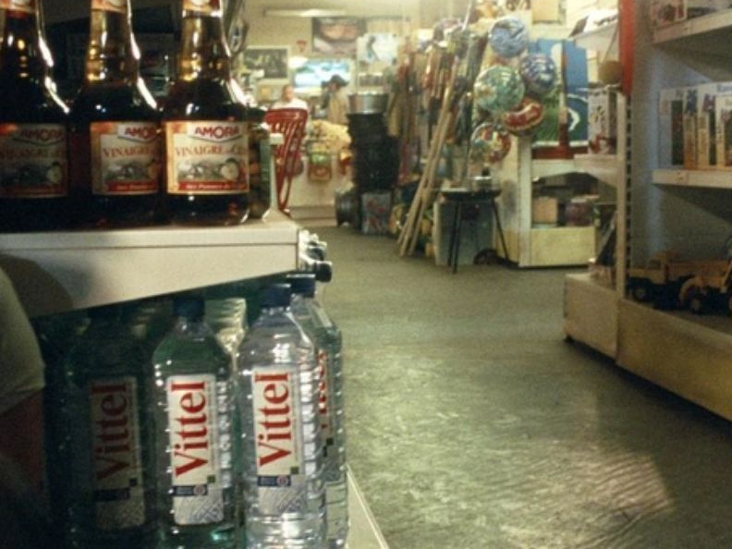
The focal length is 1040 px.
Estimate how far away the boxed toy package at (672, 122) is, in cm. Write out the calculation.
Opposite edges: (670, 88), (670, 167)
True size: about 31.5 cm
Size in the image = 167 - 88 = 79 px
Distance = focal length * true size / size in the image = 1040 * 31.5 / 79 = 414.7 cm
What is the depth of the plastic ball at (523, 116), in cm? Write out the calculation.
Opposite edges: (507, 130), (543, 104)
True size: about 31.4 cm
Size in the image = sqrt((543 - 507)^2 + (130 - 104)^2) = 44 px
Distance = focal length * true size / size in the image = 1040 * 31.4 / 44 = 742.2 cm
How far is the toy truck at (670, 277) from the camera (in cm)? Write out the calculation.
Opposite edges: (626, 275), (722, 288)
True size: about 37.7 cm
Size in the image = sqrt((722 - 626)^2 + (288 - 275)^2) = 97 px
Distance = focal length * true size / size in the image = 1040 * 37.7 / 97 = 404.2 cm
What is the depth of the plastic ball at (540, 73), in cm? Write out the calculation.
Opposite edges: (540, 52), (540, 98)
True size: about 32.6 cm
Size in the image = 98 - 52 = 46 px
Distance = focal length * true size / size in the image = 1040 * 32.6 / 46 = 737.0 cm
